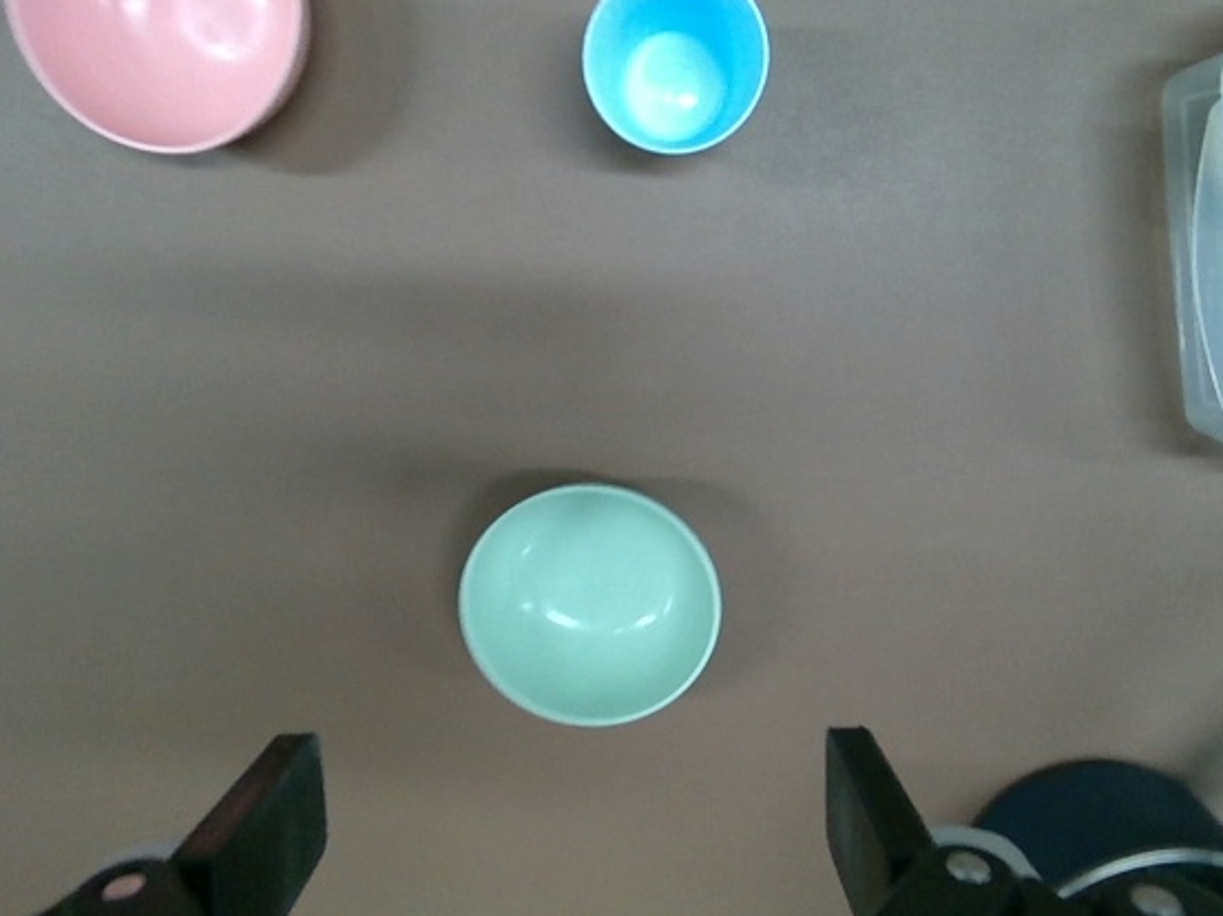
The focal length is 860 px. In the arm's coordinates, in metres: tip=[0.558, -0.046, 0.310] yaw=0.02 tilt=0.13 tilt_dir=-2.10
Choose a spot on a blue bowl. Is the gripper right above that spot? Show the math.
Blue bowl: at (675, 38)
Where the gripper would land: (645, 408)
Offset right in the picture ≈ 0.018 m
Offset up in the picture ≈ 0.188 m
Picture right, in the arm's axes = (cos(yaw), sin(yaw)) = (cos(0.02), sin(0.02)) = (1.000, 0.020)
Picture up, in the arm's axes = (-sin(yaw), cos(yaw)) = (-0.020, 1.000)
Move = offset right * picture right + offset up * picture up = 0.018 * (1.000, 0.020) + 0.188 * (-0.020, 1.000) = (0.014, 0.188) m
New position = tip + move = (0.558, -0.046) + (0.014, 0.188) = (0.572, 0.142) m
Length of the move = sqrt(0.014^2 + 0.188^2) = 0.189 m
Lined up (within 0.02 m)? 0.189 >= 0.02, so no
